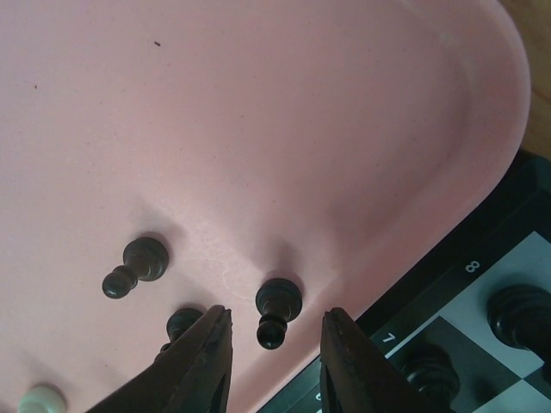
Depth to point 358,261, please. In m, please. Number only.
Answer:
0.107
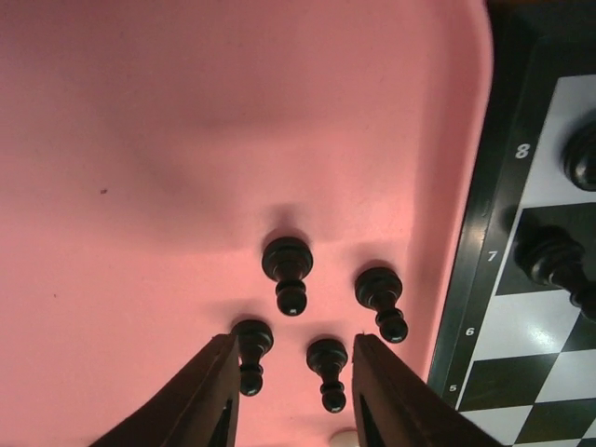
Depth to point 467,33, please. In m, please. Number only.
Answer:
0.075
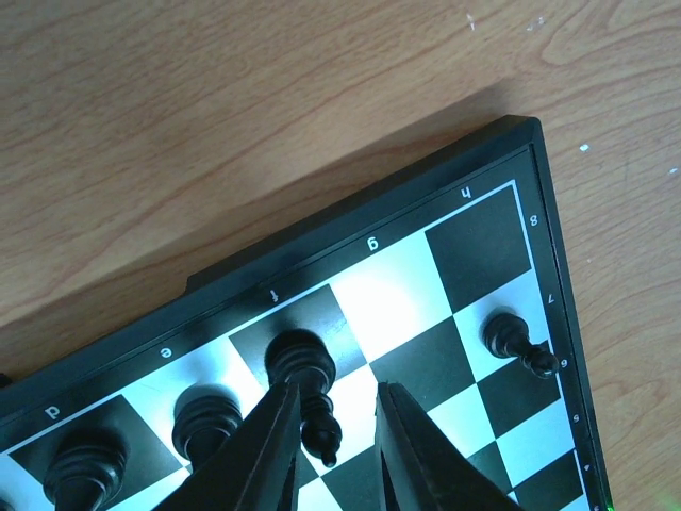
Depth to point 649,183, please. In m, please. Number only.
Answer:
0.163
